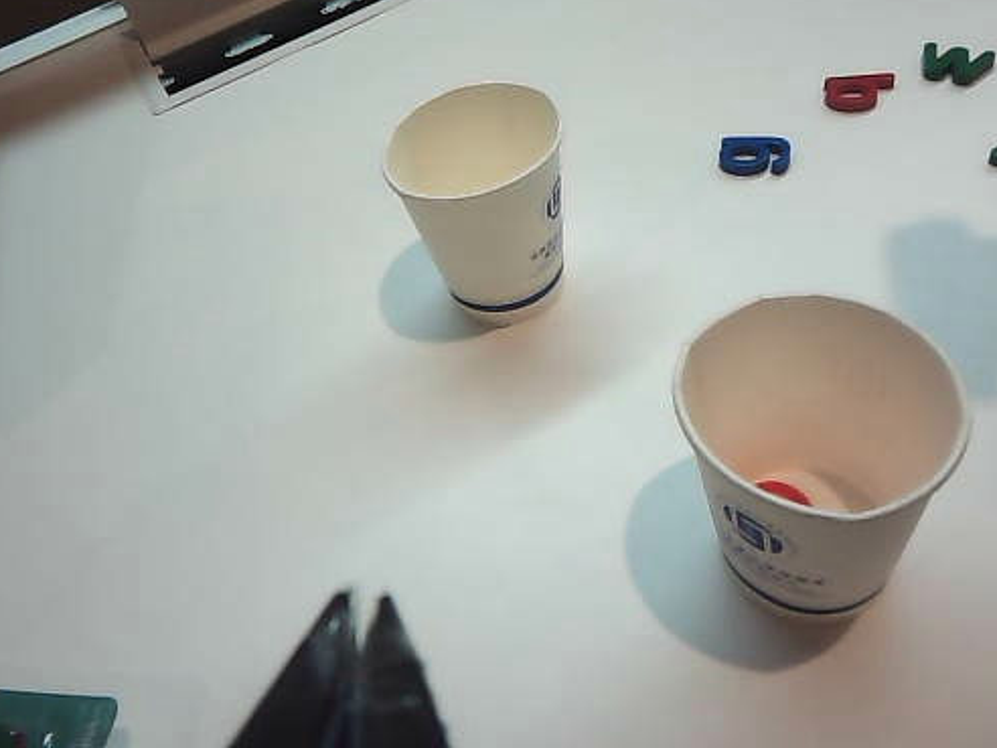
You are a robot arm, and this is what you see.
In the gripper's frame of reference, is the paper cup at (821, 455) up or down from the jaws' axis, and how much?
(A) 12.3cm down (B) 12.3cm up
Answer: A
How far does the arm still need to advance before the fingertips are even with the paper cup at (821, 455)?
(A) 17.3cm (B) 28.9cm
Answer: A
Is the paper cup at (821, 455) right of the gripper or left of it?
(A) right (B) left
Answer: A
